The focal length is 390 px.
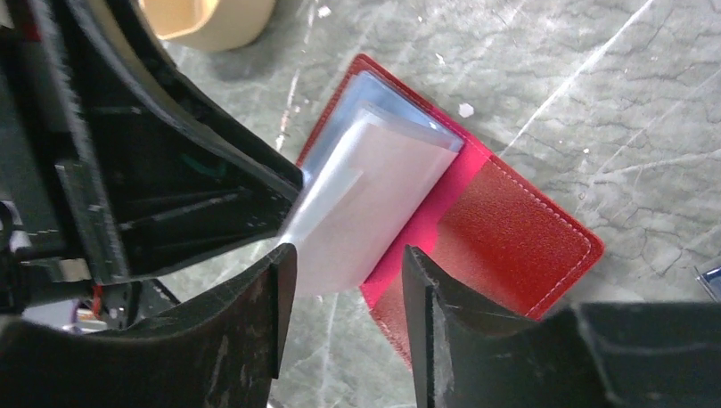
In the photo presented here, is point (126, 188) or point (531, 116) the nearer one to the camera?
point (126, 188)

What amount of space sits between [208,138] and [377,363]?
155 mm

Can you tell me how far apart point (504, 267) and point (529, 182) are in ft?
0.129

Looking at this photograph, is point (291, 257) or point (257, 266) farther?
point (291, 257)

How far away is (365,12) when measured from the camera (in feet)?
0.708

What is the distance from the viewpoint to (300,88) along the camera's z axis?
9.72 inches

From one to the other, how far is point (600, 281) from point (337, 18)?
193 millimetres

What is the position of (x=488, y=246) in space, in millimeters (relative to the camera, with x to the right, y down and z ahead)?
(59, 19, 176)

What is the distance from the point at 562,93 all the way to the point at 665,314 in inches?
5.92

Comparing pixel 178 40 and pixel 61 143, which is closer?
pixel 61 143

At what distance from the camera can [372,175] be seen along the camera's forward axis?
0.160m

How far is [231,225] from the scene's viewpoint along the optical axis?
0.161 meters

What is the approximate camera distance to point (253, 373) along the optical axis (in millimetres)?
93

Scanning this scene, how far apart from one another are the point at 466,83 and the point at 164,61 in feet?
0.438

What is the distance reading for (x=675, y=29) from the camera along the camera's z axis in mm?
138

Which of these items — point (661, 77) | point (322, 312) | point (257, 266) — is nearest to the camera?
point (257, 266)

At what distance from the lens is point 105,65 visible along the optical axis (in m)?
0.116

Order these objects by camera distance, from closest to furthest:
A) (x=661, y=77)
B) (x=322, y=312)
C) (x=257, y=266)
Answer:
(x=257, y=266)
(x=661, y=77)
(x=322, y=312)

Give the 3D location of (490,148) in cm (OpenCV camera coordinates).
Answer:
(6.0, -2.6, 17.8)

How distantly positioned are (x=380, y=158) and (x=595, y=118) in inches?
3.47

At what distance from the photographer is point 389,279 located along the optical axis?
0.210 meters

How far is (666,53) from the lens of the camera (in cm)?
14.0

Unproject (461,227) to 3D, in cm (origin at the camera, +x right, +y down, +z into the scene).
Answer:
(4.8, 1.1, 18.4)
